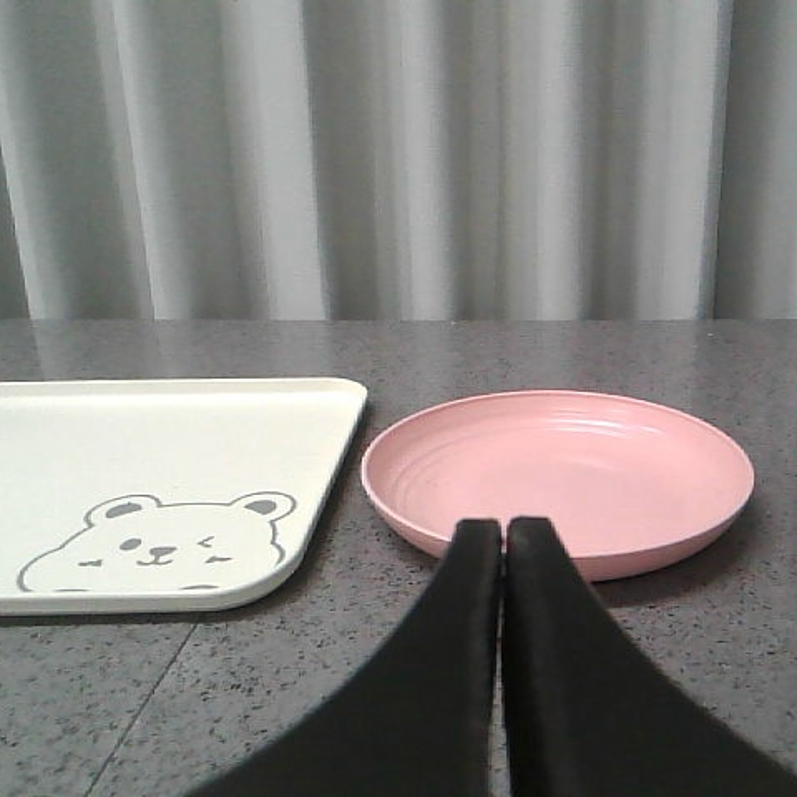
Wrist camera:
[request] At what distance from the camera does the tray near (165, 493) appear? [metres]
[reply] 0.443 m.
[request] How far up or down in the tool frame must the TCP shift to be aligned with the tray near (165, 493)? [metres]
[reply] Down: 0.148 m.
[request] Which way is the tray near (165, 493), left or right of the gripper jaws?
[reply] Left.
